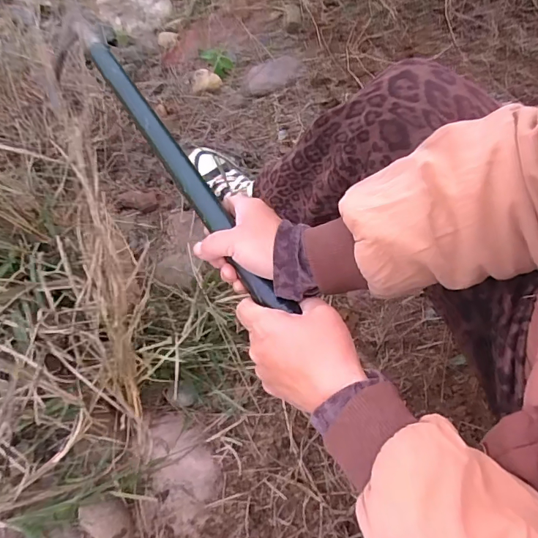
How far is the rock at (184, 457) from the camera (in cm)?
62.8
